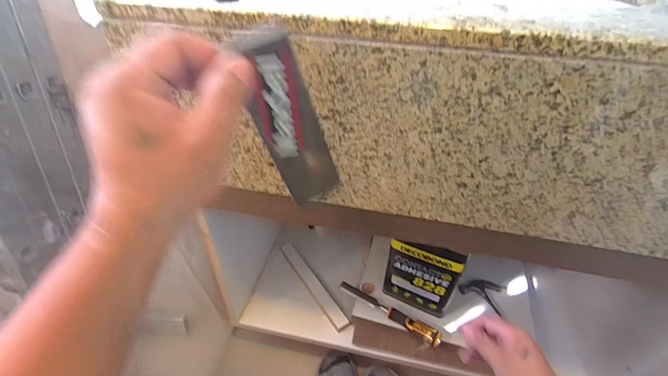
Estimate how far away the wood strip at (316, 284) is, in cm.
95.3
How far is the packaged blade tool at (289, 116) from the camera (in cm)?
23.6
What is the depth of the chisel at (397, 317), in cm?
84.1
